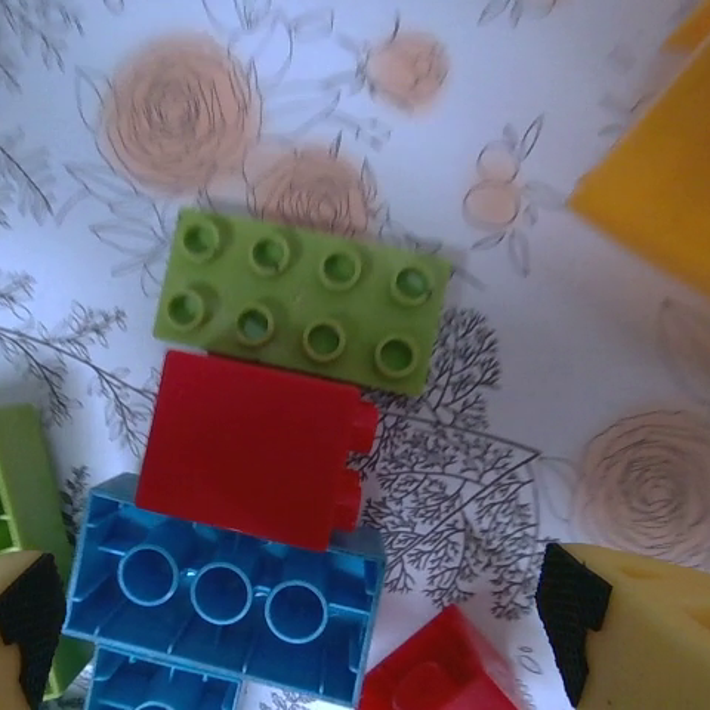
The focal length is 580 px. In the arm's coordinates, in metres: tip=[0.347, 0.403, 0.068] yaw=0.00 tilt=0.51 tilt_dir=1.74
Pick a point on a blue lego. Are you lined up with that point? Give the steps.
Blue lego: pixel (195, 598)
Where the gripper would land: (308, 549)
Gap right in the image ≈ -0.024 m
Gap up in the image ≈ -0.013 m
Image right, in the arm's axes = (cos(yaw), sin(yaw)) = (cos(0.00), sin(0.00)) = (1.000, 0.000)
Image up, in the arm's axes = (-sin(yaw), cos(yaw)) = (0.000, 1.000)
Move = gap right × image right + gap up × image up = -0.024 × (1.000, 0.000) + (-0.013) × (0.000, 1.000) = (-0.024, -0.013) m
New position = tip + move = (0.347, 0.403) + (-0.024, -0.013) = (0.323, 0.390) m
Length of the move = √((-0.024)² + (-0.013)²) = 0.027 m
Lined up (within 0.02 m)? 0.027 ≥ 0.02, so no
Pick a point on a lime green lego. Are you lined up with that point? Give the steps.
Lime green lego: pixel (298, 299)
Where the gripper would land: (308, 549)
Gap right in the image ≈ -0.002 m
Gap up in the image ≈ 0.050 m
Image right, in the arm's axes = (cos(yaw), sin(yaw)) = (cos(0.00), sin(0.00)) = (1.000, 0.000)
Image up, in the arm's axes = (-sin(yaw), cos(yaw)) = (0.000, 1.000)
Move = gap right × image right + gap up × image up = -0.002 × (1.000, 0.000) + 0.050 × (0.000, 1.000) = (-0.002, 0.050) m
New position = tip + move = (0.347, 0.403) + (-0.002, 0.050) = (0.345, 0.453) m
Length of the move = √((-0.002)² + 0.050²) = 0.050 m
Lined up (within 0.02 m)? 0.050 ≥ 0.02, so no
